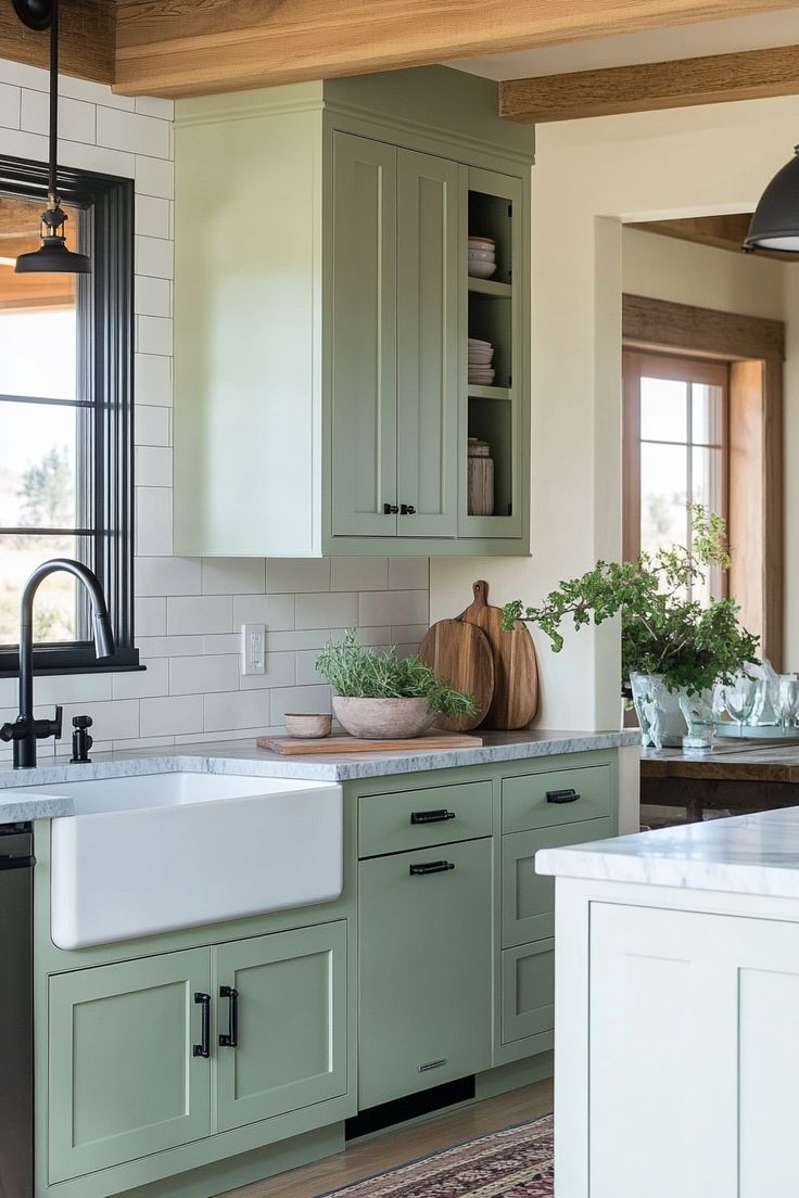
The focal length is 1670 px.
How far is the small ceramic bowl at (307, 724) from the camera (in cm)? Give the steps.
Endpoints: (284, 725), (331, 726)
Physical span ≈ 12.9 cm
Span in the image = √((331 - 284)² + (726 - 725)²) = 47 px
Depth = focal length · physical span / span in the image = 1670 · 12.9 / 47 = 458.4 cm
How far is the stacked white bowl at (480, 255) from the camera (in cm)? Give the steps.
Endpoints: (482, 237), (482, 279)
Physical span ≈ 12.3 cm
Span in the image = 279 - 237 = 42 px
Depth = focal length · physical span / span in the image = 1670 · 12.3 / 42 = 489.1 cm
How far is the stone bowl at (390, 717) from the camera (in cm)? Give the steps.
Endpoints: (333, 715), (436, 719)
Physical span ≈ 27.7 cm
Span in the image = √((436 - 333)² + (719 - 715)²) = 103 px
Depth = focal length · physical span / span in the image = 1670 · 27.7 / 103 = 449.1 cm
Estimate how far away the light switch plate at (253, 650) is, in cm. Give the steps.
Endpoints: (253, 624), (253, 676)
Physical span ≈ 14.8 cm
Span in the image = 676 - 624 = 52 px
Depth = focal length · physical span / span in the image = 1670 · 14.8 / 52 = 475.3 cm
